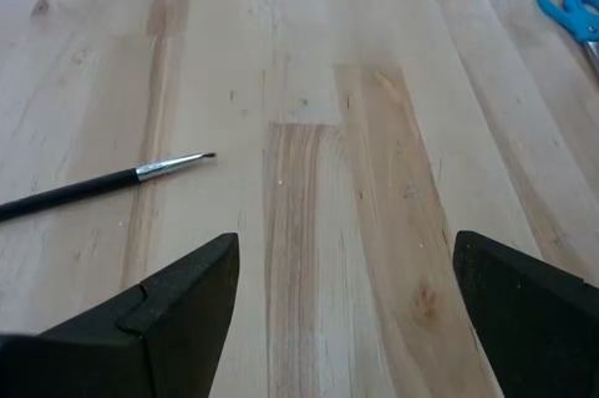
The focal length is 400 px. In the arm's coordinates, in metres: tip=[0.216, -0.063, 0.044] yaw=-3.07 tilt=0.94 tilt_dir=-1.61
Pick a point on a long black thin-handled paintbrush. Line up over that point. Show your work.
Long black thin-handled paintbrush: pixel (128, 178)
Where the gripper would land: (315, 308)
Gap right in the picture ~ -0.081 m
Gap up in the picture ~ 0.052 m
Picture right, in the arm's axes = (cos(yaw), sin(yaw)) = (cos(-3.07), sin(-3.07)) = (-0.997, -0.072)
Picture up, in the arm's axes = (-sin(yaw), cos(yaw)) = (0.072, -0.997)
Move = gap right * picture right + gap up * picture up = -0.081 * (-0.997, -0.072) + 0.052 * (0.072, -0.997) = (0.085, -0.046) m
Target = tip + move = (0.216, -0.063) + (0.085, -0.046) = (0.301, -0.109) m
Distance to move = sqrt(0.085**2 + (-0.046)**2) = 0.097 m
Already lined up (within 0.02 m)? 0.097 >= 0.02, so no
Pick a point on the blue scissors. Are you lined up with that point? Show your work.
Blue scissors: pixel (583, 23)
Where the gripper would land: (315, 308)
Gap right in the picture ~ 0.198 m
Gap up in the picture ~ 0.209 m
Picture right, in the arm's axes = (cos(yaw), sin(yaw)) = (cos(-3.07), sin(-3.07)) = (-0.997, -0.072)
Picture up, in the arm's axes = (-sin(yaw), cos(yaw)) = (0.072, -0.997)
Move = gap right * picture right + gap up * picture up = 0.198 * (-0.997, -0.072) + 0.209 * (0.072, -0.997) = (-0.182, -0.223) m
Target = tip + move = (0.216, -0.063) + (-0.182, -0.223) = (0.034, -0.286) m
Distance to move = sqrt((-0.182)**2 + (-0.223)**2) = 0.288 m
Lined up (within 0.02 m)? 0.288 >= 0.02, so no
